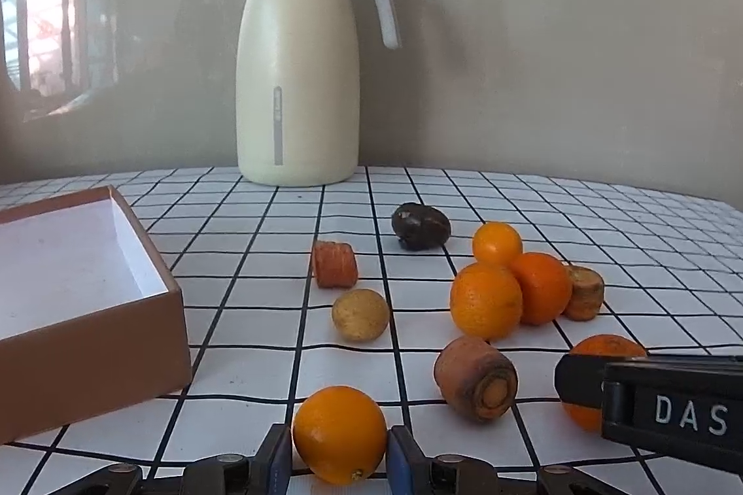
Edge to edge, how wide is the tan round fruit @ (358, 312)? 2.8 cm
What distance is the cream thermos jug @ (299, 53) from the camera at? 42.3 cm
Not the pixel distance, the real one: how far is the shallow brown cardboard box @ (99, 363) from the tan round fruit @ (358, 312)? 11.8 cm
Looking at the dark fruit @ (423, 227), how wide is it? 4.2 cm
